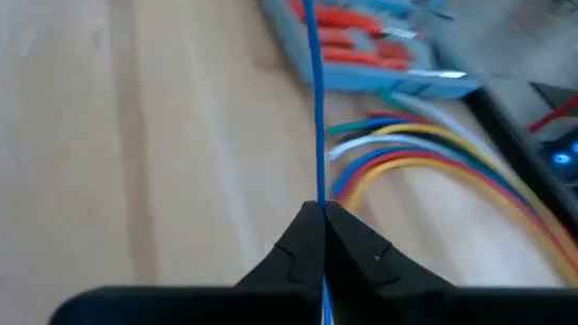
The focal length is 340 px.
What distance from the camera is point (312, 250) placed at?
0.072 metres

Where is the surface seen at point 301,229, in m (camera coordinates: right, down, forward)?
(0.003, 0.016, 0.082)

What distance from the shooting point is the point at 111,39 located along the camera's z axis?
188 millimetres

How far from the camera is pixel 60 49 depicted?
0.170 metres

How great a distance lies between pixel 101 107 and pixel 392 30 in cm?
26.3

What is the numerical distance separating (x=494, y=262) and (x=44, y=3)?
1.020ft

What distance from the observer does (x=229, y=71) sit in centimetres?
21.5

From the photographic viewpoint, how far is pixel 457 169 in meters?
0.261

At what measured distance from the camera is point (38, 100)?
15.0 cm

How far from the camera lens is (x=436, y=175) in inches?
9.89

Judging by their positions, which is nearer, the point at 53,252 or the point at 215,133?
the point at 53,252

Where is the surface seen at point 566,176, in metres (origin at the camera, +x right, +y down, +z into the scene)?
(1.787, 0.092, 2.177)

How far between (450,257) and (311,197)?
9.8cm

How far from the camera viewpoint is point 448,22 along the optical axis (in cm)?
284.6

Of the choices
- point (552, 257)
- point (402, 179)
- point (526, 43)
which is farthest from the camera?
point (526, 43)

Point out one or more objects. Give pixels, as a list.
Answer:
- thin blue wire [318,90]

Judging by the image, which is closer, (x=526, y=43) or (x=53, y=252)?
(x=53, y=252)

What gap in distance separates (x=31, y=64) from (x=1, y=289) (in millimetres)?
103
